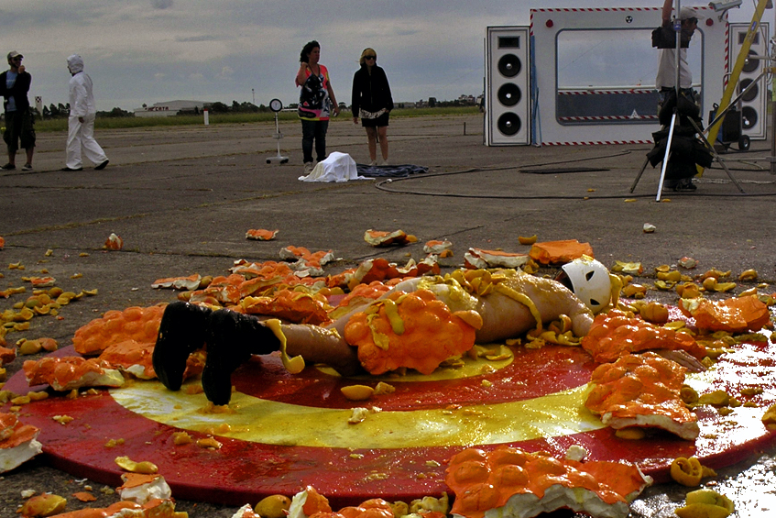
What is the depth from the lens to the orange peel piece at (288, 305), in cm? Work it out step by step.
Edges: (235, 306), (329, 322)
Actual size across the view ≈ 34.3 cm
Size in the image = sqrt((329 - 235)^2 + (322 - 306)^2) = 95 px
Focal length ≈ 830 px
Depth = focal length * actual size / size in the image = 830 * 34.3 / 95 = 299.7 cm
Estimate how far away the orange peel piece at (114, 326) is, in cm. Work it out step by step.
Edges: (73, 339), (161, 320)
Actual size across the view ≈ 34.6 cm
Size in the image = sqrt((161 - 73)^2 + (339 - 320)^2) = 90 px
Depth = focal length * actual size / size in the image = 830 * 34.6 / 90 = 319.1 cm
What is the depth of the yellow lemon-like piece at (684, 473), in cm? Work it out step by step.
Edges: (670, 471), (702, 471)
Actual size across the view ≈ 7.8 cm
Size in the image = 702 - 670 = 32 px
Depth = focal length * actual size / size in the image = 830 * 7.8 / 32 = 202.3 cm
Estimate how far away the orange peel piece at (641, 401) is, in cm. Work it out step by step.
Edges: (584, 404), (685, 404)
Actual size across the view ≈ 29.0 cm
Size in the image = 685 - 584 = 101 px
Depth = focal length * actual size / size in the image = 830 * 29.0 / 101 = 238.3 cm
